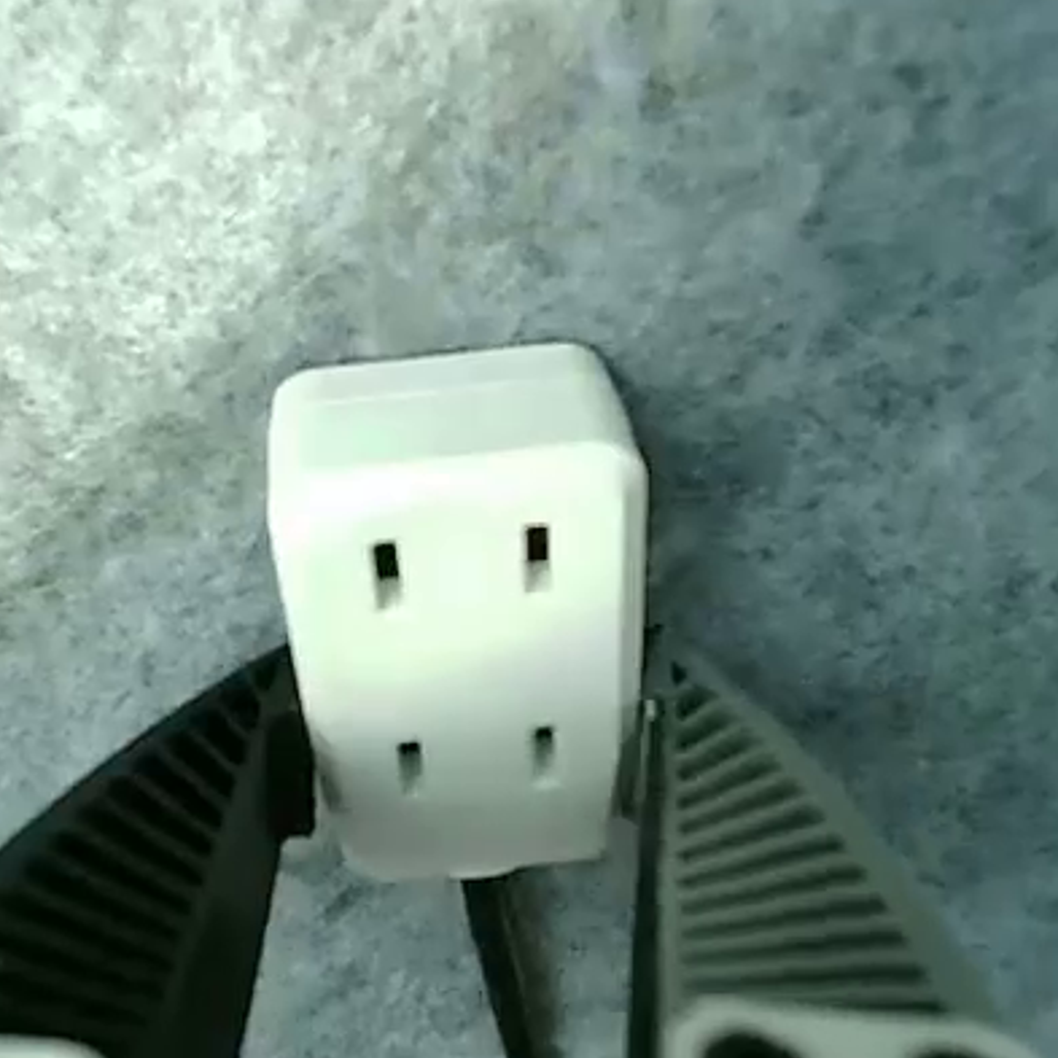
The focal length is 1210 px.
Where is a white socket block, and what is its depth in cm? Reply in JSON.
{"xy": [459, 496], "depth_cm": 9.3}
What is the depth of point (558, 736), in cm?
10.9
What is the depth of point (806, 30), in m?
0.09
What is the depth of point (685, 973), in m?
0.08
